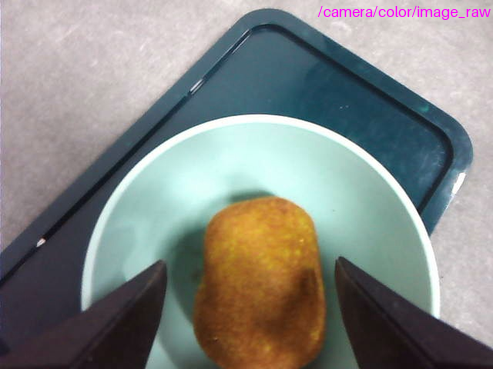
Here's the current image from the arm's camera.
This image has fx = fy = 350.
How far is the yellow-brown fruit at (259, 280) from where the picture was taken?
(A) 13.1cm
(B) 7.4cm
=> (A)
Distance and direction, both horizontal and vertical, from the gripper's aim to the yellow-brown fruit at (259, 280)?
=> right by 0.2cm / down by 0.9cm
